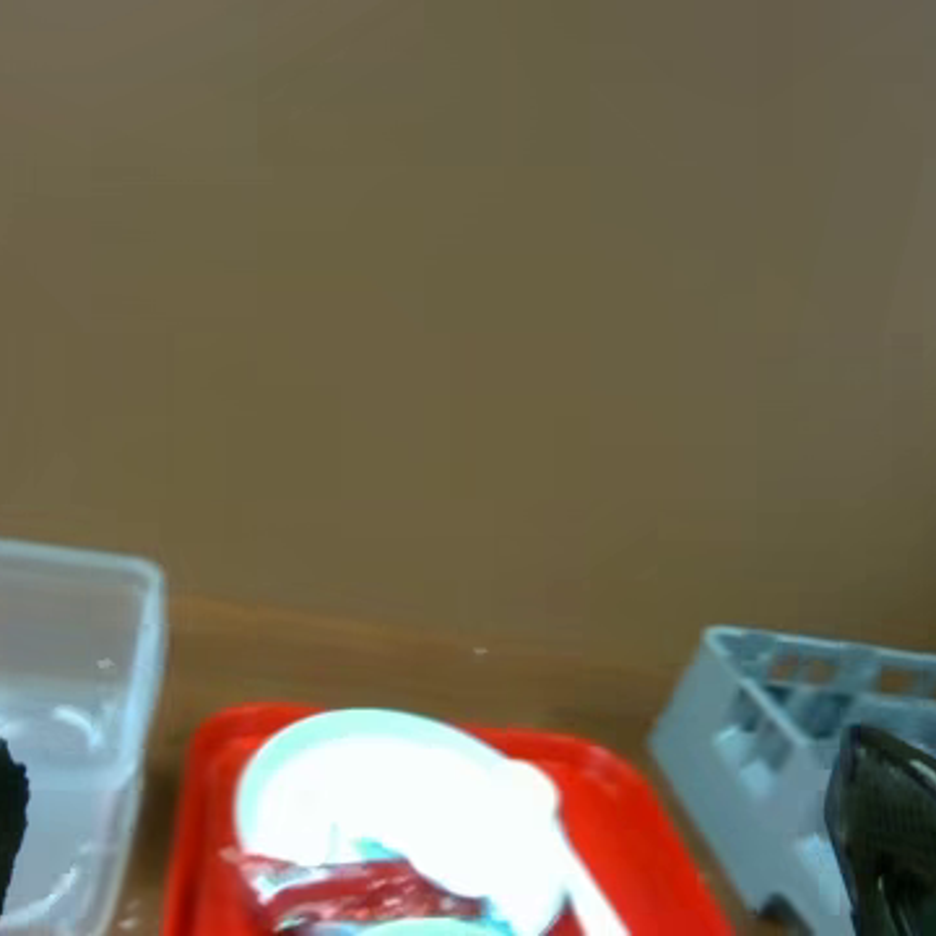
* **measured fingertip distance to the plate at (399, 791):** 444 millimeters
